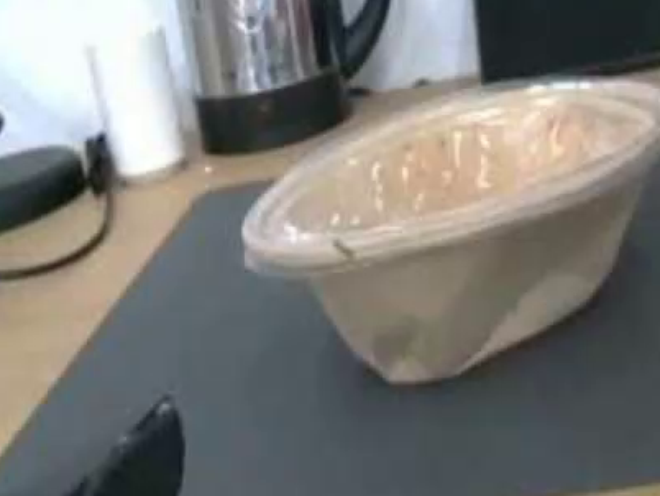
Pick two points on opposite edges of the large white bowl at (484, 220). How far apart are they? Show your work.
Actual size ~ 12.5 cm
Endpoints: (425, 104), (541, 330)
Size in the image = sqrt((541 - 425)**2 + (330 - 104)**2) = 254 px
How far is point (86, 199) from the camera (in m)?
0.71
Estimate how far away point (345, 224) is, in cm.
37.8
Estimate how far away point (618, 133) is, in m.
0.40
